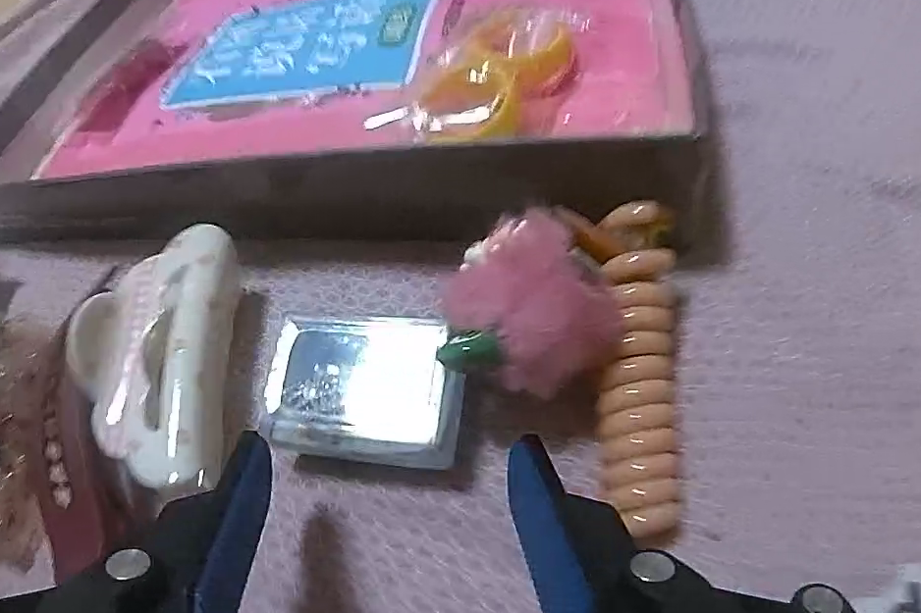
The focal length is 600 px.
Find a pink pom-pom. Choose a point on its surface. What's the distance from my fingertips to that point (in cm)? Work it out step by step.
Where the fingertips would meet: pixel (394, 466), depth ~ 12.9 cm
Pink pom-pom: pixel (528, 286), depth ~ 12.0 cm
Ahead = object depth - fingertip depth = 12.0 - 12.9 = -0.9 cm
Right of the fingertips ~ 2.7 cm
Down from the fingertips ~ -3.9 cm
Straight-line distance = sqrt(ahead**2 + right**2 + down**2) = sqrt((-0.9)**2 + 2.7**2 + (-3.9)**2) = 4.8 cm
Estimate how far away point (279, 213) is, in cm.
17.6
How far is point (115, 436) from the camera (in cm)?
13.9
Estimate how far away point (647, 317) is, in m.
0.12
